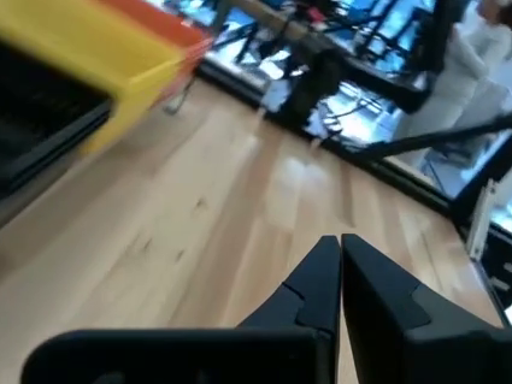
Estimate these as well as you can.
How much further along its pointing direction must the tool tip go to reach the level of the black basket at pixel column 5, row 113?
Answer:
0.144 m
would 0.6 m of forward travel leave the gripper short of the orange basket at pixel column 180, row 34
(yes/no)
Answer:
No
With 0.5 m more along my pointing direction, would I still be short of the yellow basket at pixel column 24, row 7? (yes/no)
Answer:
No
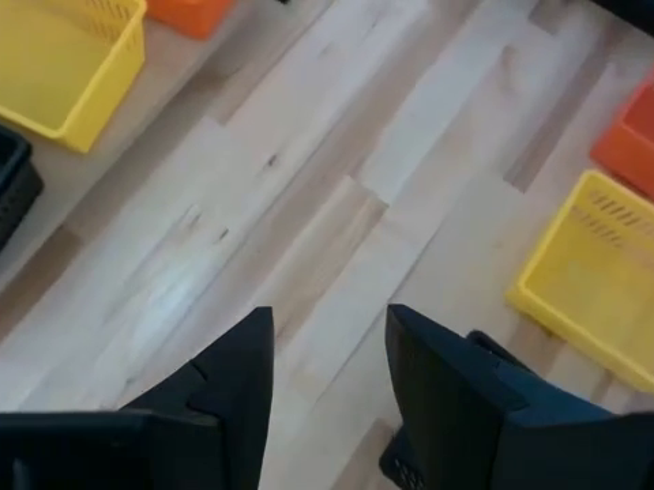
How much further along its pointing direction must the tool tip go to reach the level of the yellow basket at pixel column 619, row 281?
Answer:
0.232 m
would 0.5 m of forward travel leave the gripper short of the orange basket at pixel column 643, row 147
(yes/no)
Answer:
No
